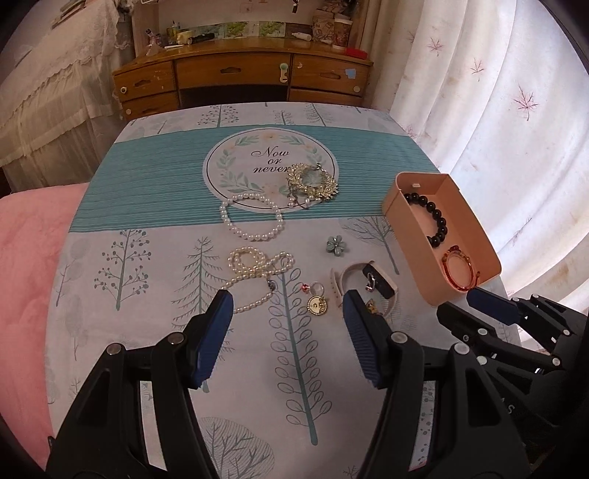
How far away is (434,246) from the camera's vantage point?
256 mm

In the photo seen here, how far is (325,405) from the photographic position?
0.506 ft

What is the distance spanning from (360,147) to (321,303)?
302mm

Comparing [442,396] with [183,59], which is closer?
[442,396]

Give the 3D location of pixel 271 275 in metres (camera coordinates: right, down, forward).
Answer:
(-0.017, 0.045, 0.226)

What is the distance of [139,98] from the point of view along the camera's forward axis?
0.755 m

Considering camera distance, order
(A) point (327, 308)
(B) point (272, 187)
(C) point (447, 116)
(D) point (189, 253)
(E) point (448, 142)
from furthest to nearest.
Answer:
(E) point (448, 142) > (C) point (447, 116) > (B) point (272, 187) > (D) point (189, 253) > (A) point (327, 308)

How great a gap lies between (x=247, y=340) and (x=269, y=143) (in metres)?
0.301

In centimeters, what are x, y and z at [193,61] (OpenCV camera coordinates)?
(-39.7, -70.4, 68.3)

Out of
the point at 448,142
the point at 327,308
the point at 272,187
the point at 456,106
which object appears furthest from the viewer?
the point at 448,142

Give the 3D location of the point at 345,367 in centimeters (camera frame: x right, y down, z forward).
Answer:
(5.2, 12.5, 17.6)

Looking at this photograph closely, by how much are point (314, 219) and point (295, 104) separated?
0.340 meters

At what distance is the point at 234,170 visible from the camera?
314mm

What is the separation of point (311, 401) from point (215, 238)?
19.6 cm

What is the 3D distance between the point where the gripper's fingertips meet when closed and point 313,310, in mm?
87

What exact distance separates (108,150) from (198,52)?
69.3 centimetres

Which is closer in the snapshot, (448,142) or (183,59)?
(448,142)

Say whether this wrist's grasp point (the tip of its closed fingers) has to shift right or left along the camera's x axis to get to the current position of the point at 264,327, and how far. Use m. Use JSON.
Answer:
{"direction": "left", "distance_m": 0.022}

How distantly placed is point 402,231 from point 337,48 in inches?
41.59

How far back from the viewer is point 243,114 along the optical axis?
419mm

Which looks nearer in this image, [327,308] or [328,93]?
[327,308]

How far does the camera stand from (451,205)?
290 mm

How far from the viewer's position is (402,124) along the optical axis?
2.127 feet

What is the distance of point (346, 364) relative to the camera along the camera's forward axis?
17.8cm

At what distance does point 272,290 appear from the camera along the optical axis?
0.216 m

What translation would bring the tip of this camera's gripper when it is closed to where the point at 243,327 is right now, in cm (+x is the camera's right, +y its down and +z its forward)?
(-4.1, 5.3, 6.2)

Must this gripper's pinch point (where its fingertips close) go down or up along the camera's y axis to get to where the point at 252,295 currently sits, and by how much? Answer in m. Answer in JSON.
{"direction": "down", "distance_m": 0.027}
